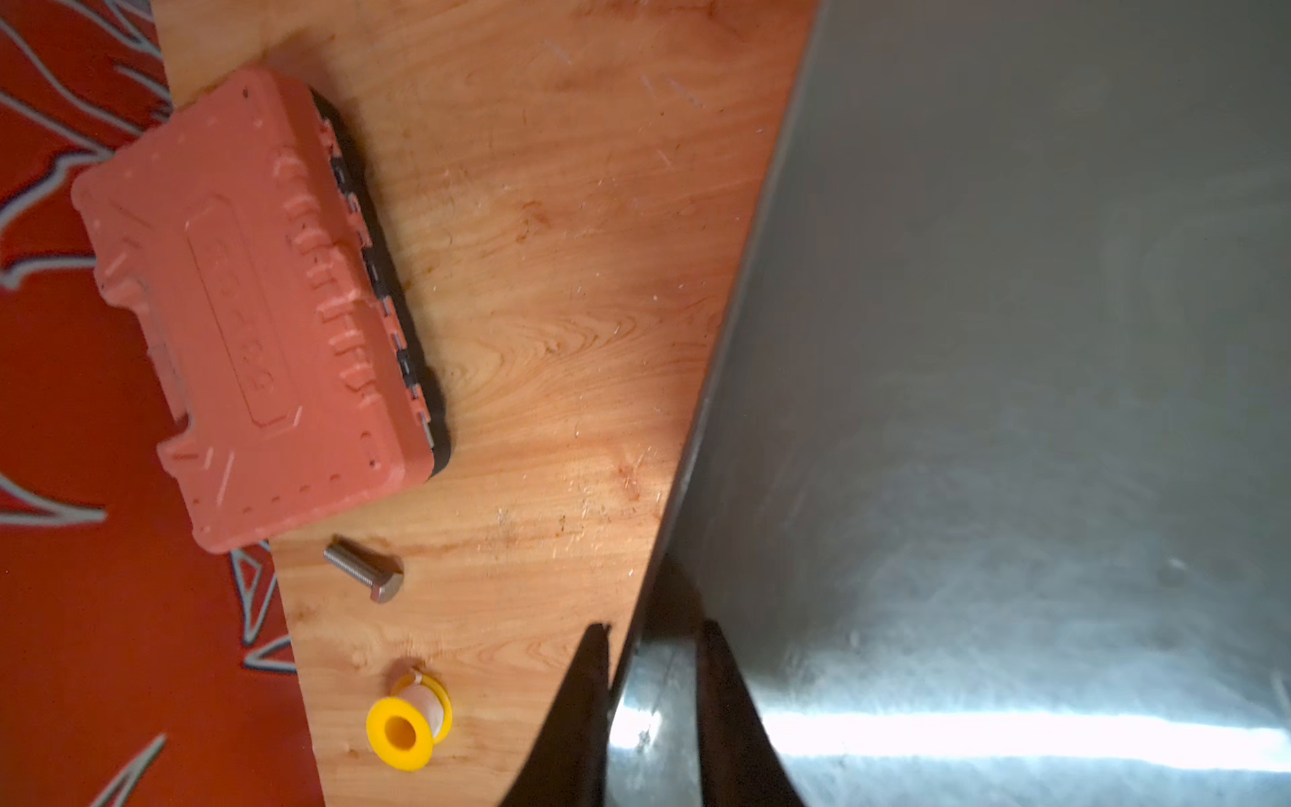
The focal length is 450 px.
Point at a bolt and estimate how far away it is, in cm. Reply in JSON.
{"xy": [383, 581], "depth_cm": 34.6}
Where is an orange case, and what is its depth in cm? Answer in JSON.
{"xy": [230, 222], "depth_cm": 28.4}
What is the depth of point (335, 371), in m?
0.281
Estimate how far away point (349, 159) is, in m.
0.314
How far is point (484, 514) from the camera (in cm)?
33.7
